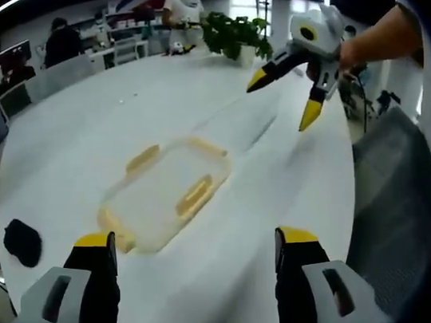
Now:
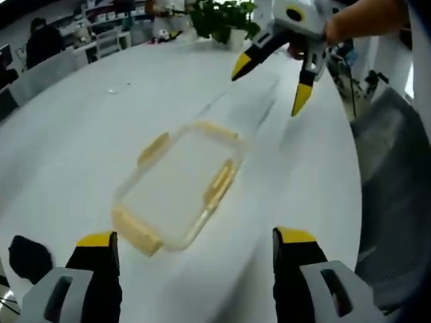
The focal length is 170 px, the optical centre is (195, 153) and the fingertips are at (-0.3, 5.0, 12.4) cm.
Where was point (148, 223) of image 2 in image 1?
[127, 225]
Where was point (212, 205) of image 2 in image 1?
[186, 216]
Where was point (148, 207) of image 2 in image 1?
[130, 211]
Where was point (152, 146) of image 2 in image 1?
[141, 156]
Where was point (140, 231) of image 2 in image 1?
[119, 231]
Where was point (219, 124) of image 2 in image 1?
[209, 141]
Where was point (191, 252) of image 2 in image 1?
[163, 255]
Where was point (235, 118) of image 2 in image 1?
[229, 135]
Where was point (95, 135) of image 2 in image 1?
[97, 140]
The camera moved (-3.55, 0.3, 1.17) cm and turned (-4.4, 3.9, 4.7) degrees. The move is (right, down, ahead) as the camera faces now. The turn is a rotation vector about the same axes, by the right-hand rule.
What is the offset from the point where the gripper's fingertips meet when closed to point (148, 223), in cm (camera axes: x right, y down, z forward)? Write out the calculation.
In image 1: (127, 225)
Lens distortion: too large to triangulate
Depth by eye ~ 17.0 cm
Right of the camera ~ -5.2 cm
Down from the camera ~ 7.6 cm
Offset = (right, down, depth) - fingertips = (-5.2, 7.6, 17.0) - (-0.3, 5.0, 12.4) = (-4.9, 2.6, 4.6) cm
Between the fingers? no
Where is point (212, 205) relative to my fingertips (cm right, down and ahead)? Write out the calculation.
In image 1: (186, 216)
Lens distortion: small
Corrected for the turn = (186, 216) rotated by (4.4, -3.9, -4.7) degrees = (179, 203)
Shift in x = 179 - 212 = -33 px
Pixels from centre = 179 - 195 = -16 px
Depth = (focal length * move right - pixels from centre * move ahead) / shift = (170 * (-3.55) - (-16) * 1.17) / (-33) = (-603.5 - (-18.72)) / (-33) = -584.78 / (-33) = 17.7 cm
Right of the camera ~ 1.8 cm
Down from the camera ~ 5.6 cm
Offset = (right, down, depth) - fingertips = (1.8, 5.6, 17.7) - (-0.3, 5.0, 12.4) = (2.1, 0.6, 5.3) cm
Between the fingers? no
